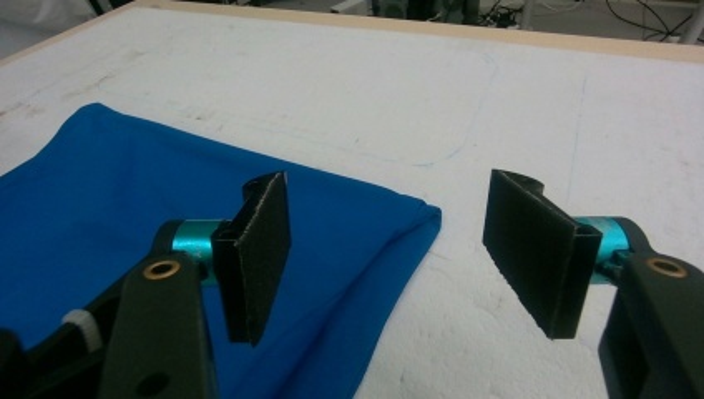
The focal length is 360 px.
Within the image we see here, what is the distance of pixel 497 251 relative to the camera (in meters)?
0.10

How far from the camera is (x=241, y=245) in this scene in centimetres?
7.4

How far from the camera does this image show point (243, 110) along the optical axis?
329mm

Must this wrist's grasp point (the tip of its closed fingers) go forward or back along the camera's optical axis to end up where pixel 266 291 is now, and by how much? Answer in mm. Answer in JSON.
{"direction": "back", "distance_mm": 26}

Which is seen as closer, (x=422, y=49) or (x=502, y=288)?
(x=502, y=288)

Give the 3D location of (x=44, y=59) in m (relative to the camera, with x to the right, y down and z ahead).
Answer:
(-0.411, -0.187, 0.480)

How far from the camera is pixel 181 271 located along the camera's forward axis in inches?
2.64

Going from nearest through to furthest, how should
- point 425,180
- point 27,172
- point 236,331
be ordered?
point 236,331 < point 425,180 < point 27,172

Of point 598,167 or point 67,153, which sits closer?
point 598,167

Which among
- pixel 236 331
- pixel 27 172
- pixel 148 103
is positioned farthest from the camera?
pixel 148 103

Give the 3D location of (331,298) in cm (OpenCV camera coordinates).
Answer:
(-1.0, 5.0, 18.2)

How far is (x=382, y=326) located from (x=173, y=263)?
0.411 ft

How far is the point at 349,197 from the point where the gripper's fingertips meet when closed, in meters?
0.12

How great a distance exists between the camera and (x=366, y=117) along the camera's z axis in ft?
0.98

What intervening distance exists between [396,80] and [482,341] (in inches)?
9.54

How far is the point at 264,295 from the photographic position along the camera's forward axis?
85mm

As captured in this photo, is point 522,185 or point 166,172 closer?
point 522,185

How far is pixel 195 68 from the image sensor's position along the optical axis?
1.322 feet

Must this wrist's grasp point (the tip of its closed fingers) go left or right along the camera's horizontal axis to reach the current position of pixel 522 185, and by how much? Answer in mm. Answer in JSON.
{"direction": "right", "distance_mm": 34}

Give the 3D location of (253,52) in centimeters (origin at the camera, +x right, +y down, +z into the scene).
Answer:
(-11.3, -16.9, 41.4)

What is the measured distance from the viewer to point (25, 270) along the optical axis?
22.7 centimetres

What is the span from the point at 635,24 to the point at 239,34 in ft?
6.77

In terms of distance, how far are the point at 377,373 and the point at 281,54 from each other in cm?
35.0

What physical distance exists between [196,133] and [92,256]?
12.9cm

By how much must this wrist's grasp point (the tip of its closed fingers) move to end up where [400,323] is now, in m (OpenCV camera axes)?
(0.015, 0.054, 0.064)

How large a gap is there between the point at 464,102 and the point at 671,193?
0.15m

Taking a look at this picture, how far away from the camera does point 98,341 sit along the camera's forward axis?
0.213 feet
